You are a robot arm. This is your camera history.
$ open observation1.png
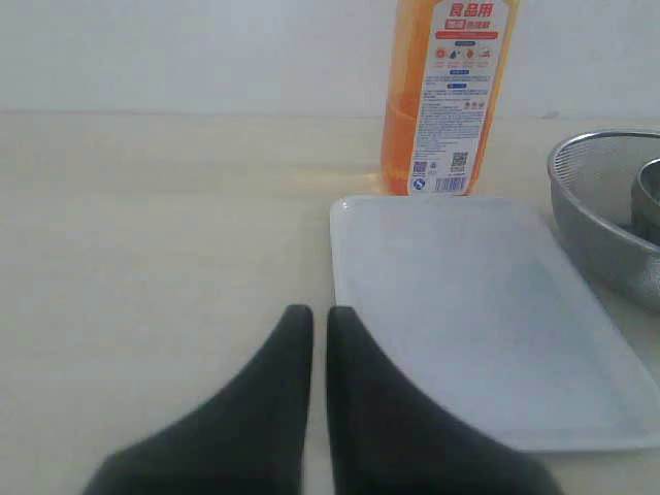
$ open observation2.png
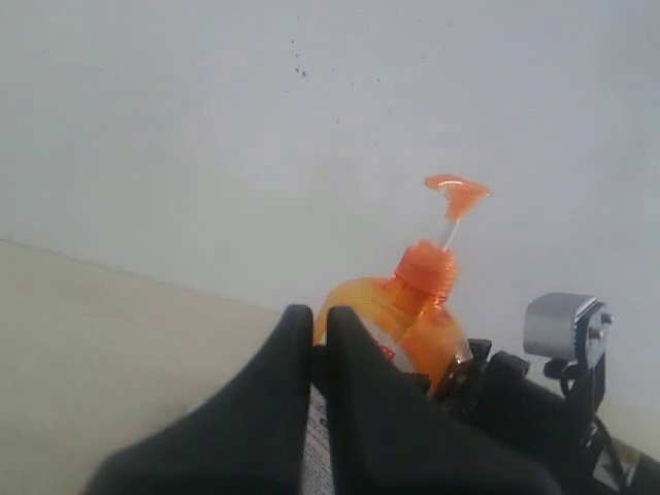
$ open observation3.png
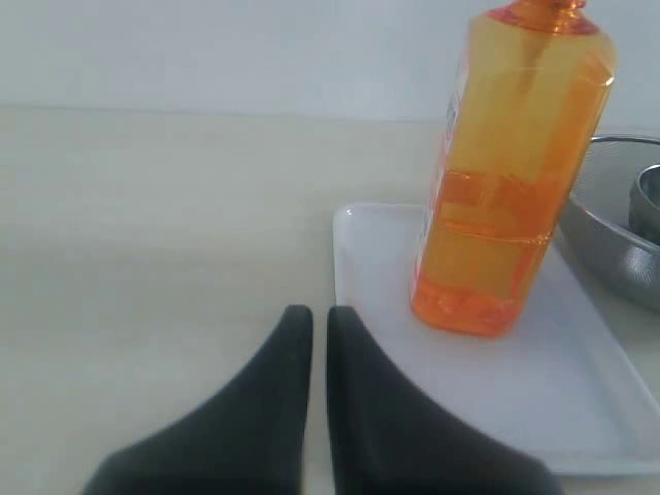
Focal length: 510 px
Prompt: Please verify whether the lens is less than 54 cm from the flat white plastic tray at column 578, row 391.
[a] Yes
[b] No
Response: a

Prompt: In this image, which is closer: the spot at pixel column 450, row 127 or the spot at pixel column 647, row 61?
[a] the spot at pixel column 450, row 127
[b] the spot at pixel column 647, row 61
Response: a

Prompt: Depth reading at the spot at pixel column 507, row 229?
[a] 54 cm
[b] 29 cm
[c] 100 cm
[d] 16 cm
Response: b

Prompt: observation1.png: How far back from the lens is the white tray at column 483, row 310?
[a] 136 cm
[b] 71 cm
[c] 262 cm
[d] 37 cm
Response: d

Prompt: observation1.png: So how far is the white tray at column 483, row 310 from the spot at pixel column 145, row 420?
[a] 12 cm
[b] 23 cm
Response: b

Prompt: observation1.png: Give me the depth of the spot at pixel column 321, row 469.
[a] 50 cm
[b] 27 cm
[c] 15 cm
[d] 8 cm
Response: b

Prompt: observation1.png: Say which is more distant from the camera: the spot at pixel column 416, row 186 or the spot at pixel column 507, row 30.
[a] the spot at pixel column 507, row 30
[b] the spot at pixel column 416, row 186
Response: b

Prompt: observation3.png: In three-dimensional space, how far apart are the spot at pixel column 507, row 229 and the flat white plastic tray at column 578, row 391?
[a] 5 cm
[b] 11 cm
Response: b

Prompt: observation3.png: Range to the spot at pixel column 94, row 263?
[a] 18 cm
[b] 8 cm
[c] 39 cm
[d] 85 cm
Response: c

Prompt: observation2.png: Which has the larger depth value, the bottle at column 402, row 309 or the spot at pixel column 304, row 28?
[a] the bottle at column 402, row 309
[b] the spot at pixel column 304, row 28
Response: b

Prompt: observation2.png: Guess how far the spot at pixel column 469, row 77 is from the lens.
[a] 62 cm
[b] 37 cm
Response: a

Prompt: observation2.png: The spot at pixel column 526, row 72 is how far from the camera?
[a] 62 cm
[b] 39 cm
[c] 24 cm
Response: a

